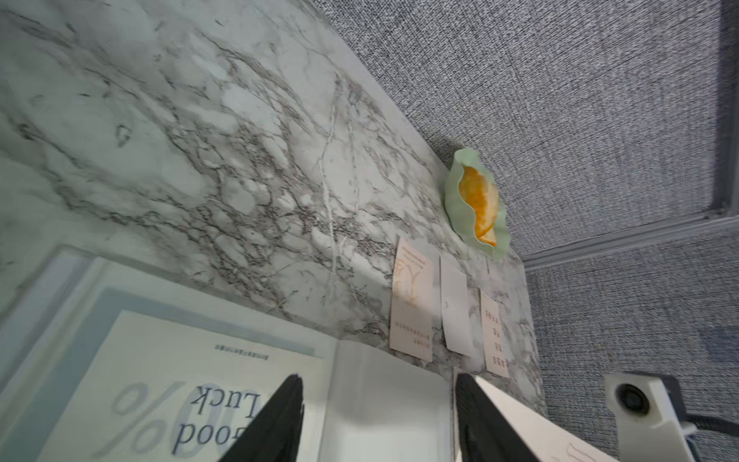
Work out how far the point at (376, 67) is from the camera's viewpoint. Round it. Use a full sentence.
In this image, the depth of the point at (376, 67) is roughly 50 cm.

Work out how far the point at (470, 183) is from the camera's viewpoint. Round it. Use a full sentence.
In this image, the depth of the point at (470, 183) is roughly 49 cm.

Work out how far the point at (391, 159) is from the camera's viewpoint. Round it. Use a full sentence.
In this image, the depth of the point at (391, 159) is roughly 44 cm.

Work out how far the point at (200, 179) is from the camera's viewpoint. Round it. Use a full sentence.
In this image, the depth of the point at (200, 179) is roughly 22 cm.

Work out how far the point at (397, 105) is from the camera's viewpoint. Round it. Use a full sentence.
In this image, the depth of the point at (397, 105) is roughly 54 cm.

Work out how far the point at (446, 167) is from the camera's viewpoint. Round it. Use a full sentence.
In this image, the depth of the point at (446, 167) is roughly 63 cm.

